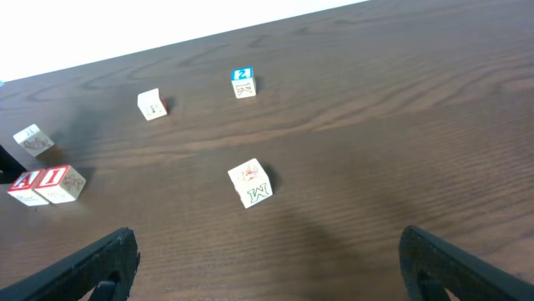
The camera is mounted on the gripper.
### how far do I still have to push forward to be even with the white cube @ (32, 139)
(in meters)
approx. 0.266 m

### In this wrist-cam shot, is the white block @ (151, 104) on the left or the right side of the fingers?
left

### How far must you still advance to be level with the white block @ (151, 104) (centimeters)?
approx. 29.4 cm

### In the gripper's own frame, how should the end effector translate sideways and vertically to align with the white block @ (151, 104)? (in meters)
0.160 m to the left; 0.029 m down

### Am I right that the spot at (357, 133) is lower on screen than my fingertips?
no

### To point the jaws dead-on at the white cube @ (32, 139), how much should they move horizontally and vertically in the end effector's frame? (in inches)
12.6 in to the left; 2.7 in down

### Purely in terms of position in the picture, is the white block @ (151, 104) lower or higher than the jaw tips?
higher

